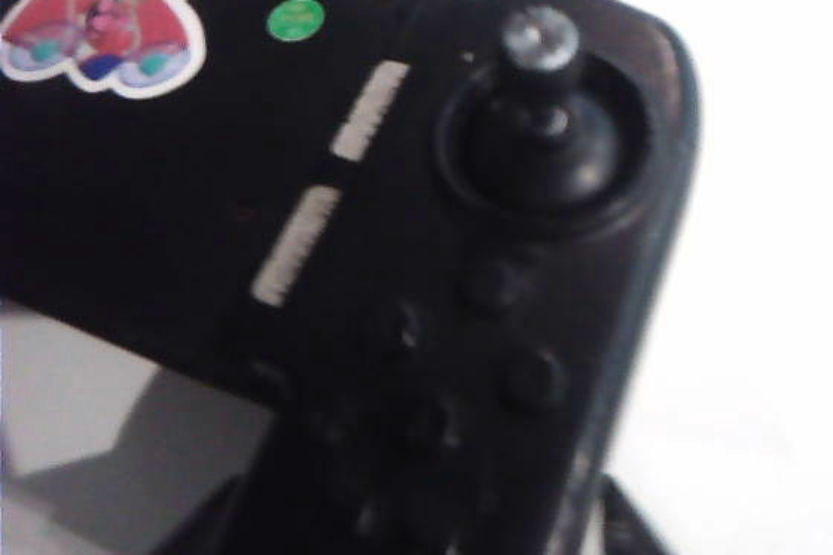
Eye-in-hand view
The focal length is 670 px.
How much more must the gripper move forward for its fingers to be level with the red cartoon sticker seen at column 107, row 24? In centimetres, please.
5.8
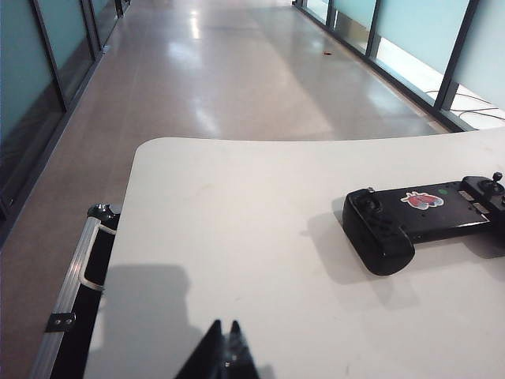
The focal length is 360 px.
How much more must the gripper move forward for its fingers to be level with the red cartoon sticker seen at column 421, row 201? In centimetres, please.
31.5
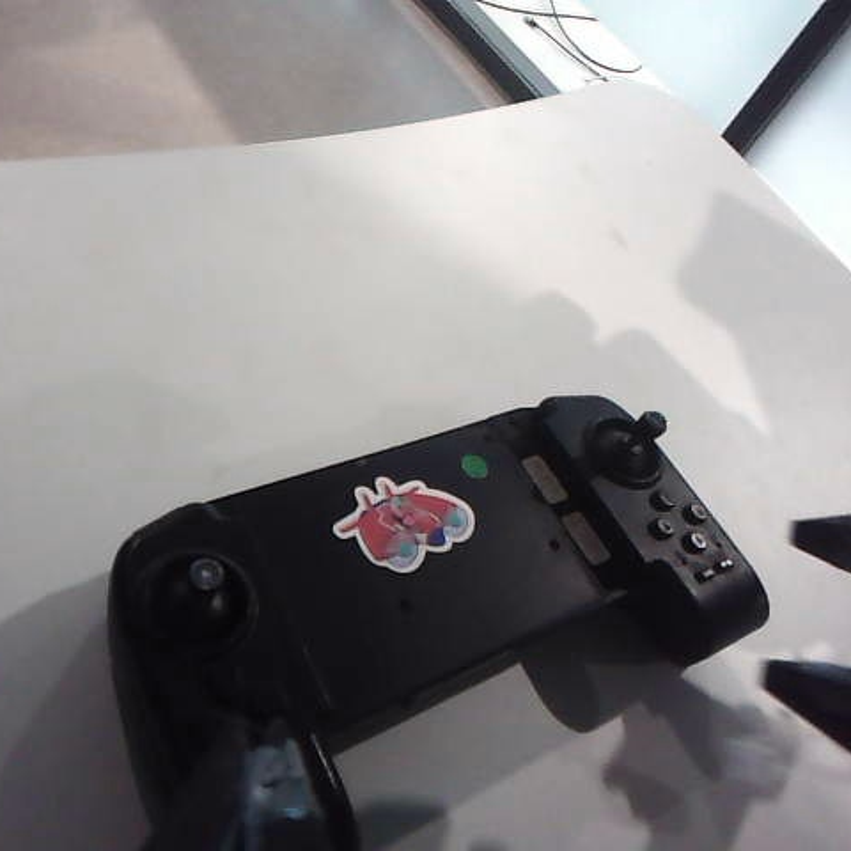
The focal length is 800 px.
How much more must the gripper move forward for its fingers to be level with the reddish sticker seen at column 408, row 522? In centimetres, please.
15.6
